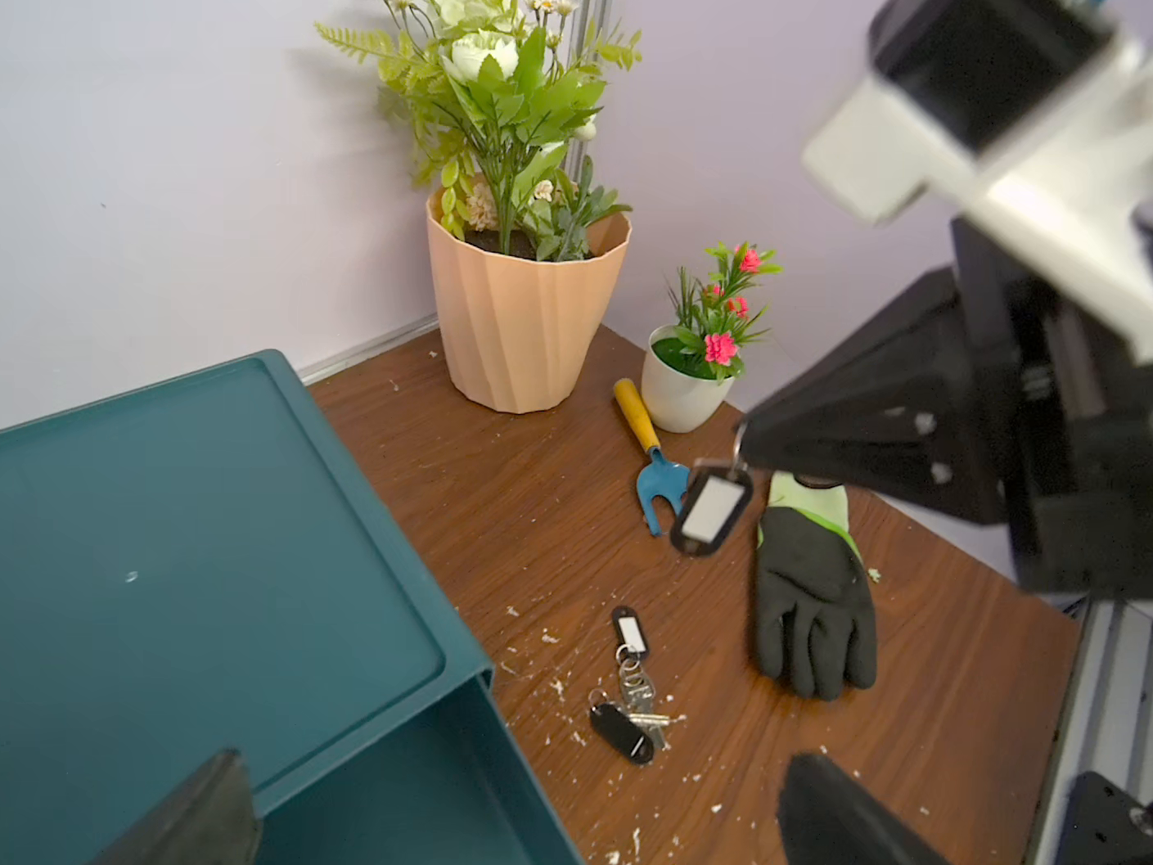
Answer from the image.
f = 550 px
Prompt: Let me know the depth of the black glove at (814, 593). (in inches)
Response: 18.7 in.

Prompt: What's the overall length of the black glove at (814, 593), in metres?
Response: 0.158 m.

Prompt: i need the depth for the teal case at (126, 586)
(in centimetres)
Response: 19.5 cm.

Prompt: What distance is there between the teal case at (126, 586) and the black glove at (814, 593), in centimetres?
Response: 49.1 cm.

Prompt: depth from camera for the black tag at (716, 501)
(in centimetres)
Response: 22.4 cm.

